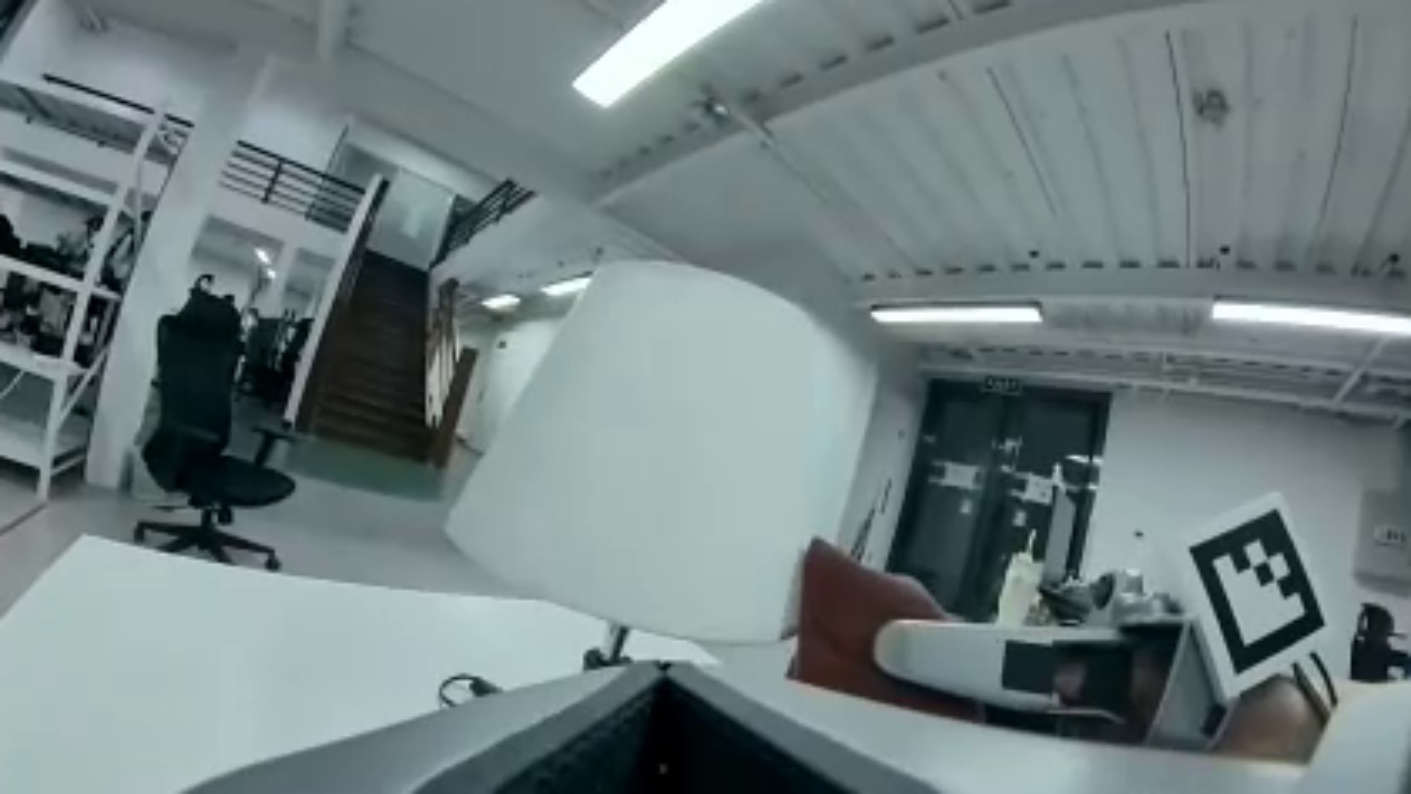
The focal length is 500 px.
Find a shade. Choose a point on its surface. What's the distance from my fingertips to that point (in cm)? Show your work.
Where the fingertips would meet: at (686, 656), depth ≈ 11.0 cm
Shade: at (661, 480), depth ≈ 22.1 cm
Ahead = object depth - fingertip depth = 22.1 - 11.0 = 11.1 cm
Right of the fingertips ≈ -0.3 cm
Down from the fingertips ≈ -2.8 cm
Total distance = √(ahead² + right² + down²) = √(11.1² + (-0.3)² + (-2.8)²) = 11.5 cm
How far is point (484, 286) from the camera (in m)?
5.371
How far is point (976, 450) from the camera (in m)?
4.196
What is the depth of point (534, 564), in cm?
21.6
